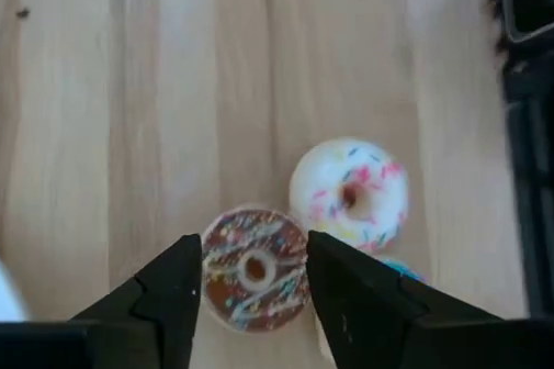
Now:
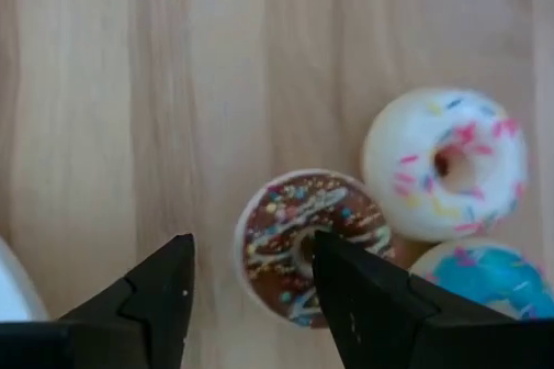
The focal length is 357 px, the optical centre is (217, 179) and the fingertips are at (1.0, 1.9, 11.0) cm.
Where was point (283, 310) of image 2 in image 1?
[229, 314]
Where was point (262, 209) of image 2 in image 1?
[217, 233]
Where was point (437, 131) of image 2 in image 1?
[340, 172]
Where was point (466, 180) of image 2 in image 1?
[365, 211]
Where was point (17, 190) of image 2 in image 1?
[11, 215]
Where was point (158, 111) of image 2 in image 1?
[130, 153]
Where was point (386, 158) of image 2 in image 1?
[306, 192]
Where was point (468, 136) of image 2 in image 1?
[364, 177]
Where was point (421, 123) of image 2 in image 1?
[329, 166]
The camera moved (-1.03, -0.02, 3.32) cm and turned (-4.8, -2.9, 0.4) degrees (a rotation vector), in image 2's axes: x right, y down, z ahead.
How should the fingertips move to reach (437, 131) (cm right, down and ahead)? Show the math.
Same point in image 1: (340, 172)
Lens distortion: small
Corrected for the turn = (340, 172) rotated by (4.8, 2.9, -0.4) degrees = (361, 141)
Parallax in x = 361 - 437 = -76 px
Pixels from centre = 361 - 217 = 144 px
Depth = (focal length · move right - pixels from centre · move ahead) / parallax = (357 · (-1.03) - 144 · 3.32) / (-76) = (-367.71 - 478.08) / (-76) = -845.79 / (-76) = 11.1 cm
Right of the camera = (x - centre x) · depth / focal length = (437 - 217) · 11.1 / 357 = 6.8 cm
Down from the camera = (y - centre y) · depth / focal length = (131 - 179) · 11.1 / 357 = -1.5 cm
Offset = (right, down, depth) - fingertips = (6.8, -1.5, 11.1) - (1.0, 1.9, 11.0) = (5.8, -3.4, 0.1) cm
Would the fingertips close on that exact spot? no
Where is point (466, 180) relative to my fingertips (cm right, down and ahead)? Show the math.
Same point in image 1: (365, 211)
Lens distortion: small
Corrected for the turn = (365, 211) rotated by (4.8, 2.9, -0.4) degrees = (386, 180)
Parallax in x = 386 - 466 = -80 px
Pixels from centre = 386 - 217 = 169 px
Depth = (focal length · move right - pixels from centre · move ahead) / parallax = (357 · (-1.03) - 169 · 3.32) / (-80) = (-367.71 - 561.08) / (-80) = -928.79 / (-80) = 11.6 cm
Right of the camera = (x - centre x) · depth / focal length = (466 - 217) · 11.6 / 357 = 8.1 cm
Down from the camera = (y - centre y) · depth / focal length = (180 - 179) · 11.6 / 357 = 0.0 cm
Offset = (right, down, depth) - fingertips = (8.1, 0.0, 11.6) - (1.0, 1.9, 11.0) = (7.1, -1.9, 0.6) cm
Would the fingertips close on that exact spot? no
